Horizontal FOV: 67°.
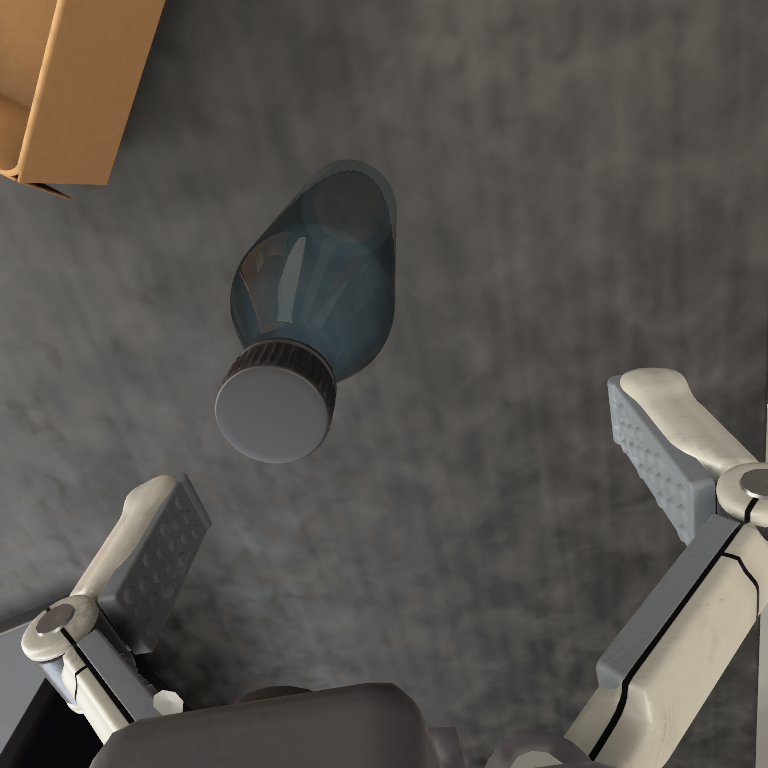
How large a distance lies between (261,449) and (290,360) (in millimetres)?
29

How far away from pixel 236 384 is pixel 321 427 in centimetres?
2.7

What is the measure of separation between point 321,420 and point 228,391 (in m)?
0.028

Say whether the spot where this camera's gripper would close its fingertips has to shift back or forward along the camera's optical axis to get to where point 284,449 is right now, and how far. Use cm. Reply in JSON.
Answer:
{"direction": "forward", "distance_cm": 4.6}

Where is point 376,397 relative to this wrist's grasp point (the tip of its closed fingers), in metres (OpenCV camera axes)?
(-0.009, -0.003, 0.380)

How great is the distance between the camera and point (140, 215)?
44.0 centimetres

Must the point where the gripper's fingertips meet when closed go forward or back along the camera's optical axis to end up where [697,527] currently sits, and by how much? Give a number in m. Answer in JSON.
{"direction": "back", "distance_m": 0.039}

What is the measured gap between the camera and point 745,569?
0.243ft

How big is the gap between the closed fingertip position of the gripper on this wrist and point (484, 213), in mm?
344

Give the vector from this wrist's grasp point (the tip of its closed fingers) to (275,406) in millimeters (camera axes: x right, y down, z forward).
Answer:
(-33, -9, 39)

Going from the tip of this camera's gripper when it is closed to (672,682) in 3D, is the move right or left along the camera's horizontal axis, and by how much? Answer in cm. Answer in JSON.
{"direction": "right", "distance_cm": 3.0}

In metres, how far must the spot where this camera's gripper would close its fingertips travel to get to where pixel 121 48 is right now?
0.312

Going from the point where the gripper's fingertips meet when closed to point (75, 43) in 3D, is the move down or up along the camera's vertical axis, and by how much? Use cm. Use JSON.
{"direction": "up", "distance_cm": 18.6}

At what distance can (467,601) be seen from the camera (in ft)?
2.044

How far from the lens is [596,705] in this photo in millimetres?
66

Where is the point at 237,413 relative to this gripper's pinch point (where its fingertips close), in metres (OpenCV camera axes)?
(-0.045, -0.007, 0.040)

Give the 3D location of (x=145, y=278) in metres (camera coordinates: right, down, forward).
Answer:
(-0.189, -0.084, 0.463)

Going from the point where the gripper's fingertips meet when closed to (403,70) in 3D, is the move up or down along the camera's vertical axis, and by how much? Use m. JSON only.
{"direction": "up", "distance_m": 0.225}

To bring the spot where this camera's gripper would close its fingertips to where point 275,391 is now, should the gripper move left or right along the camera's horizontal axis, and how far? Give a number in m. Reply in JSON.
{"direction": "left", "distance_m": 0.033}

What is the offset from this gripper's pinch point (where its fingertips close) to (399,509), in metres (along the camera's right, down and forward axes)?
(0.013, 0.107, 0.438)
